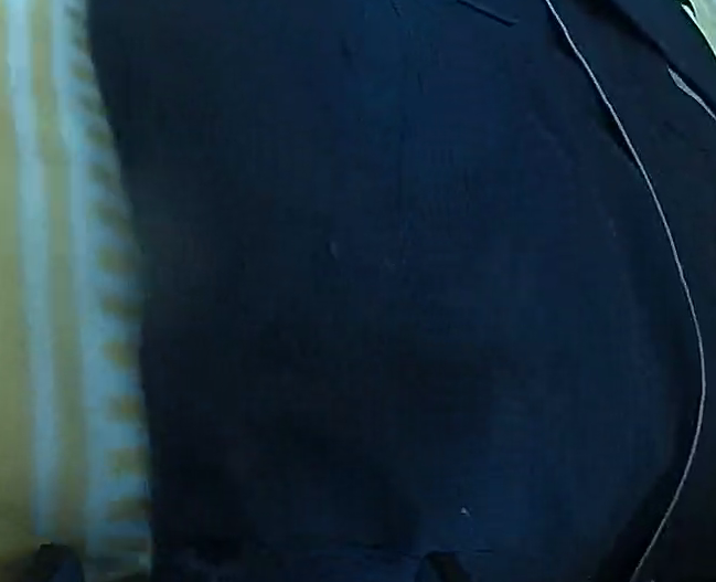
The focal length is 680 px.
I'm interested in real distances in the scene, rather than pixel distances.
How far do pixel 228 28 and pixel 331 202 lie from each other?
0.057 meters

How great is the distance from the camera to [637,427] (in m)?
0.198

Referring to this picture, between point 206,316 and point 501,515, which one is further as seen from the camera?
point 501,515

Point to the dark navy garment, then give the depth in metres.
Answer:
[374, 183], 0.177 metres

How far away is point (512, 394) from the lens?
0.176m

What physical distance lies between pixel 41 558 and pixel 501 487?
115 mm

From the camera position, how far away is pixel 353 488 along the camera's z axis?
0.140m

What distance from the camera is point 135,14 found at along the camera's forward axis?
5.88 inches

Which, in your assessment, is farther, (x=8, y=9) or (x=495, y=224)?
(x=495, y=224)

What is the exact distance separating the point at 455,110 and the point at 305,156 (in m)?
0.076

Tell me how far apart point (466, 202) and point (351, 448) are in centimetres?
8.8

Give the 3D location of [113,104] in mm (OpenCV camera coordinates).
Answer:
(-50, -41, 133)

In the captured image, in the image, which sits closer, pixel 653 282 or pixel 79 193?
pixel 79 193

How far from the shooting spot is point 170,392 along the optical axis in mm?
124

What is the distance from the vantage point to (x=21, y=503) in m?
0.094

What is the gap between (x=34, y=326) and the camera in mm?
101

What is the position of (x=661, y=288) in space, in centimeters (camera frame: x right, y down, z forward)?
(12.0, -0.4, 24.9)

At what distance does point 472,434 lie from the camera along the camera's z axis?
16.4 cm
